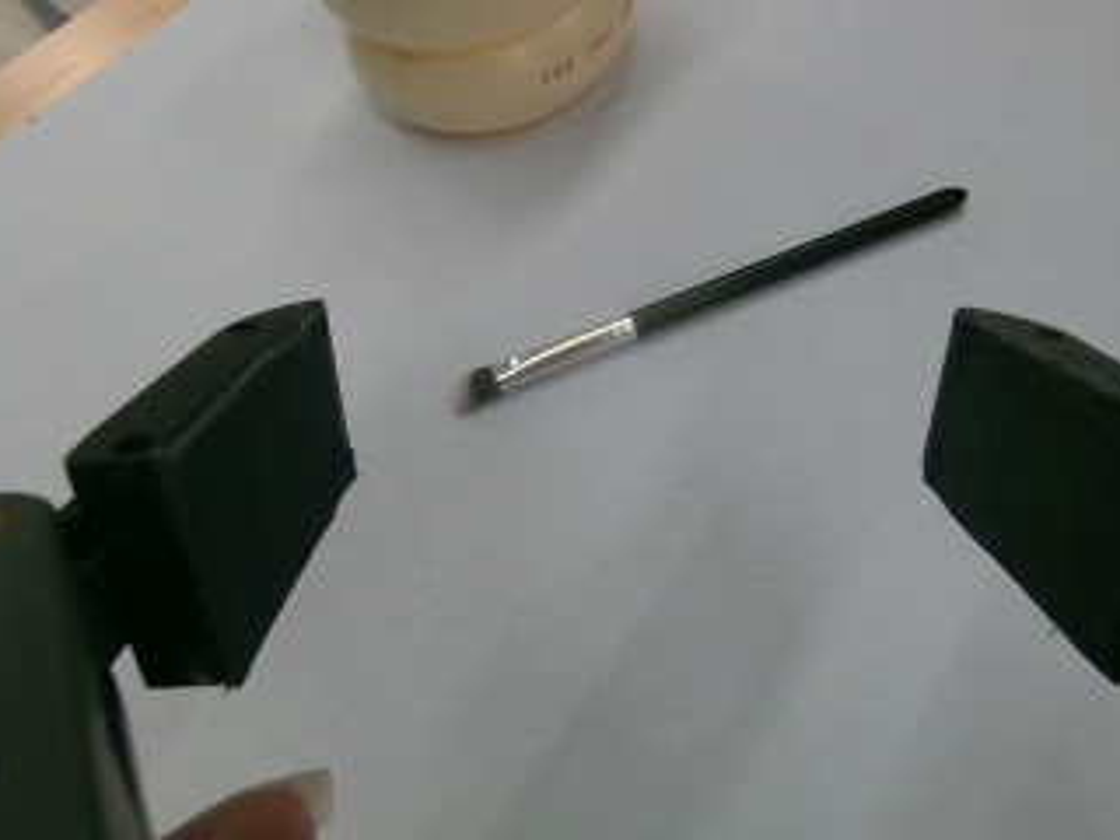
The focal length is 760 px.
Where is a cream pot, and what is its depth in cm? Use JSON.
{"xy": [477, 61], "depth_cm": 23.4}
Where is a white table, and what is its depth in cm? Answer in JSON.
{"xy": [729, 579], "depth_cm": 17.6}
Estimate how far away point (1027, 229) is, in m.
0.209
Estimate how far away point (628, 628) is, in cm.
17.5
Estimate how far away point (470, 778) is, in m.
0.164
